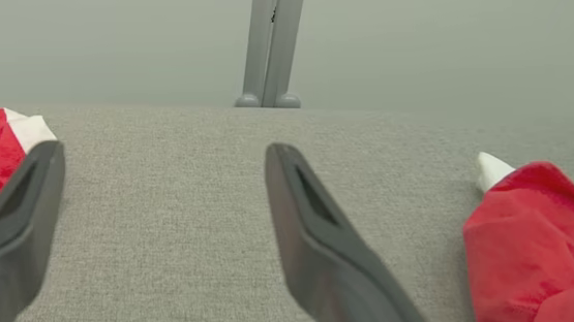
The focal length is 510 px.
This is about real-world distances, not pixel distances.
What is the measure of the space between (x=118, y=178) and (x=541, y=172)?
255 millimetres

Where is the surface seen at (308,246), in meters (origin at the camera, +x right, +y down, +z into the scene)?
(0.003, 0.014, 0.086)

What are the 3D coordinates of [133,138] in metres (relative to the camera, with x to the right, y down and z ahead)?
(-0.120, -0.017, 0.391)

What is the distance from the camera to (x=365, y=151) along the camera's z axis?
42.9cm

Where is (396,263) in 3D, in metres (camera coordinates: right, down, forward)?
(0.059, 0.057, 0.314)

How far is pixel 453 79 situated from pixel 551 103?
182 mm

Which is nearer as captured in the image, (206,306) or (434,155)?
(206,306)

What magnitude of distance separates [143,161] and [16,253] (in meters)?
0.298

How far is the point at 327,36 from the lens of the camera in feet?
2.612

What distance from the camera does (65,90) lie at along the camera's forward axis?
0.720m

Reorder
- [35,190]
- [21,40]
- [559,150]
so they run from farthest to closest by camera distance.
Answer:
[21,40] → [559,150] → [35,190]

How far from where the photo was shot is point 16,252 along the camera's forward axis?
7.1 cm

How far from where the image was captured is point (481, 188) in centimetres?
39.9

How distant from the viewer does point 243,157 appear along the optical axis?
15.29 inches

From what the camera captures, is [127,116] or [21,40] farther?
[21,40]

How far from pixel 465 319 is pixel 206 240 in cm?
13.7

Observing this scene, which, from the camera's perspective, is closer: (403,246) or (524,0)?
(403,246)

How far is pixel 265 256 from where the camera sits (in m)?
0.297

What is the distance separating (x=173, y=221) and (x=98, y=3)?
1.602 ft

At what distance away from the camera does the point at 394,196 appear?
37.1 cm

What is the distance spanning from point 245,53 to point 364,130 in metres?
0.362

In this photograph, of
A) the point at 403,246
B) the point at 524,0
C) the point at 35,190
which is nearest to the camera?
the point at 35,190

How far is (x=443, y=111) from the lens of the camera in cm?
92.2
